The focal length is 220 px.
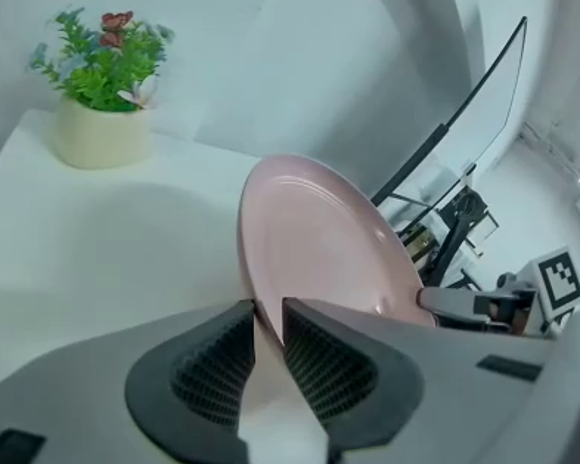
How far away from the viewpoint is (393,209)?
2.214 metres

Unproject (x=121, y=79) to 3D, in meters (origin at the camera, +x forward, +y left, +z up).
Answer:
(0.159, 0.176, 0.155)

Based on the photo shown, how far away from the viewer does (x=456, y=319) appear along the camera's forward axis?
8.43 inches

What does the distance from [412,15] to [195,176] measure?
0.931 m

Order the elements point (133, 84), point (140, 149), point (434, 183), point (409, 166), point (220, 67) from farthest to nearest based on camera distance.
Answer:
point (434, 183), point (409, 166), point (220, 67), point (140, 149), point (133, 84)

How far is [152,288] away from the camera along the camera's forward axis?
0.187 metres

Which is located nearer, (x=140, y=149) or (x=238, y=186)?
(x=140, y=149)

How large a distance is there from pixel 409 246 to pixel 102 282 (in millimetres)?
3102

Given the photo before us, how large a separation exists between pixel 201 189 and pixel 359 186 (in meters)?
1.230

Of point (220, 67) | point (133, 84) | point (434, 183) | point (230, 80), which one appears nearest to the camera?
point (133, 84)

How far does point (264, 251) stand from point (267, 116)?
24.22 inches

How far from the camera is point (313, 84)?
2.020ft

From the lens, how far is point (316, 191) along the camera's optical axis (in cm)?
20.7

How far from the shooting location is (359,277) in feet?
0.687

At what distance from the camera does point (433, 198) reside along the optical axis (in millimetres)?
1440

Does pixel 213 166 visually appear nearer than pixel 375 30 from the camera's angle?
Yes

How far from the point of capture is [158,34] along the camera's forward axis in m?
0.194

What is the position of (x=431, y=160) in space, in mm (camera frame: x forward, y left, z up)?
(799, -578, 268)

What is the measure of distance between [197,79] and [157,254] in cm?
28.8

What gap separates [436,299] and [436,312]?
0.014 metres

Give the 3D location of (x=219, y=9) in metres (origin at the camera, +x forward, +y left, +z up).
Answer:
(0.216, 0.097, 0.321)

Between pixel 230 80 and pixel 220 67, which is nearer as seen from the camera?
pixel 220 67

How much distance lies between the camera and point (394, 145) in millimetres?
1194
